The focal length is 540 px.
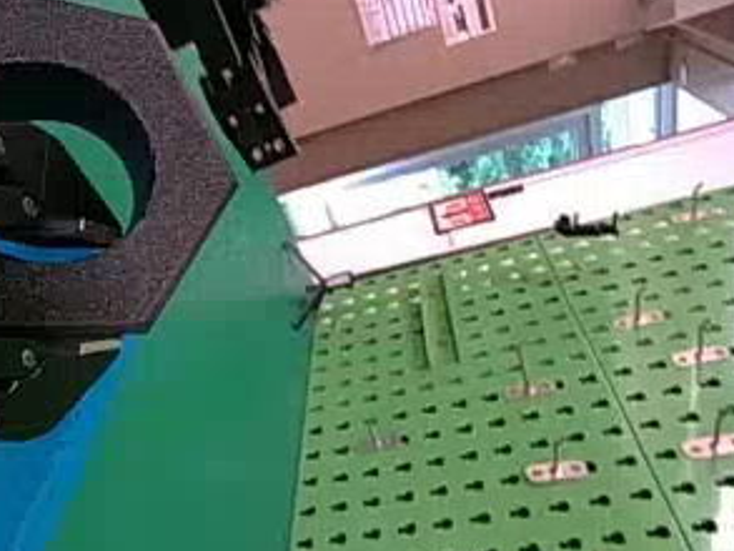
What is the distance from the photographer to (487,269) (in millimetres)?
1140

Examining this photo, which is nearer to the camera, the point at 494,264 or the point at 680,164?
the point at 494,264

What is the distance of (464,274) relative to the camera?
114.8 cm

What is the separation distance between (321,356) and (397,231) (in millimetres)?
664

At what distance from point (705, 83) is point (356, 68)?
57.08 inches

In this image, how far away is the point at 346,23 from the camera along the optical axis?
2440mm

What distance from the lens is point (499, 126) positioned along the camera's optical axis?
2.682 meters

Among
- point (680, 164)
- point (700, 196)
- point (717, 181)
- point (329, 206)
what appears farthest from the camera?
point (329, 206)

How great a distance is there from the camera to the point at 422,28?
244.8 centimetres

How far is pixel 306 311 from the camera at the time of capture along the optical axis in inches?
41.50

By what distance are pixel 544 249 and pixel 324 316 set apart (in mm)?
482

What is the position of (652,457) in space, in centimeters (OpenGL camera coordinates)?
(37.1, -23.7, -71.6)

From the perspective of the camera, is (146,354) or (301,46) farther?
(301,46)

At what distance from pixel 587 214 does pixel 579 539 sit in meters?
0.954

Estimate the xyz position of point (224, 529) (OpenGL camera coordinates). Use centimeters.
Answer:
(-16.4, -29.2, -60.5)

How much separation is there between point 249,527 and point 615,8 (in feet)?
8.500

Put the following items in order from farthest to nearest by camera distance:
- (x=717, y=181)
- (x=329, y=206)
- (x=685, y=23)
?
(x=329, y=206) → (x=685, y=23) → (x=717, y=181)

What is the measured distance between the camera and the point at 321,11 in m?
2.414

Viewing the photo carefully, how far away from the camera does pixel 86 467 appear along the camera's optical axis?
1.401 ft

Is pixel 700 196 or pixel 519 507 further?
pixel 700 196

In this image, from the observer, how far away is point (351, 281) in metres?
1.148

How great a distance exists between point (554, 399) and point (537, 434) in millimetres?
69

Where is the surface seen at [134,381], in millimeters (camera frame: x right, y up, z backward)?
(-230, -105, -518)
